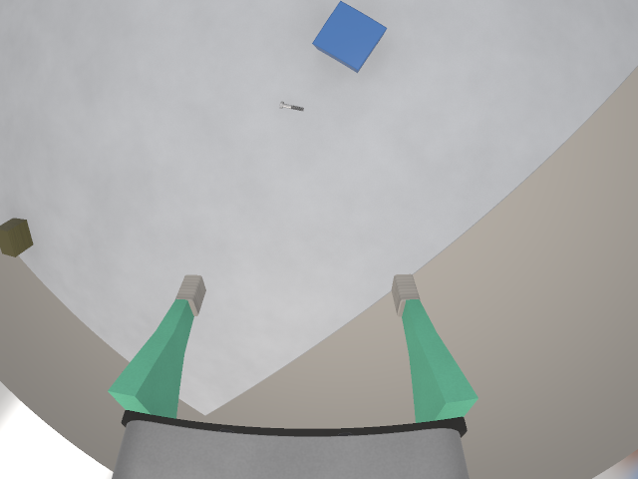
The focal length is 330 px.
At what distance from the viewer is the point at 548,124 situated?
0.206 m

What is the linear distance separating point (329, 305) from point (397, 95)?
18.7 cm

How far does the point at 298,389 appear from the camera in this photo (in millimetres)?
1518

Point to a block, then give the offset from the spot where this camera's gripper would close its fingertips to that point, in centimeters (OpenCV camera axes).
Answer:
(15, 237), offset (-35.2, -2.3, 13.0)

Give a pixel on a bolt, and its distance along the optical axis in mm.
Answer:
[290, 107], 222 mm

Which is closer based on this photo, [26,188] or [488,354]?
[26,188]

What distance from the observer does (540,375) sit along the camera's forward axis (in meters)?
1.369

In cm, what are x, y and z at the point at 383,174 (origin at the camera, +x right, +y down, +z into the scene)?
(4.8, -4.8, 24.0)

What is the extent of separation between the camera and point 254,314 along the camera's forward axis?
311 mm

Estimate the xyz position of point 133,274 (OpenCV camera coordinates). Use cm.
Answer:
(-19.4, 3.7, 30.8)

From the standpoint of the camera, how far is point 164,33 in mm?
204

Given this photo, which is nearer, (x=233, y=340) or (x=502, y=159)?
(x=502, y=159)

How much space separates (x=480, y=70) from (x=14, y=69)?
45.0cm

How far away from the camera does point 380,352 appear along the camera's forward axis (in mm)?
1357

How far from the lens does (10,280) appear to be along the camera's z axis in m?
1.503

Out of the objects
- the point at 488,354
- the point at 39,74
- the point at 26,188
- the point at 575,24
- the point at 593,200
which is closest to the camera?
the point at 575,24

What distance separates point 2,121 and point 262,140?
33.2 centimetres

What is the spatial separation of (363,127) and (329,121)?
0.081 ft

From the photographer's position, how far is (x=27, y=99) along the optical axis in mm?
231

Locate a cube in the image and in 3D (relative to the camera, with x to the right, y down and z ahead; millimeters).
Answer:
(349, 36), at (18, -121, 172)
